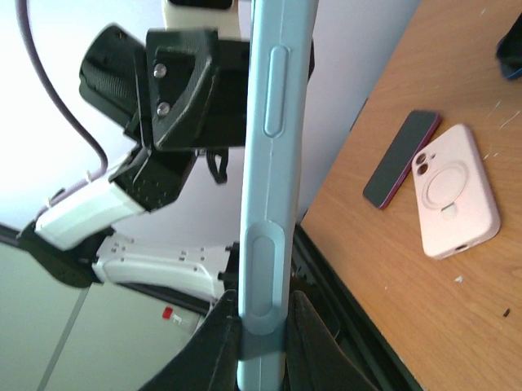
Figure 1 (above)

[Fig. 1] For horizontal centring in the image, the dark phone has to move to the left.
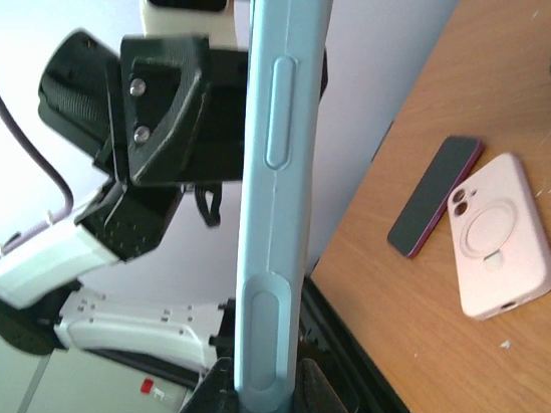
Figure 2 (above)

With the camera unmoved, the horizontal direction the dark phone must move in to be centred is left.
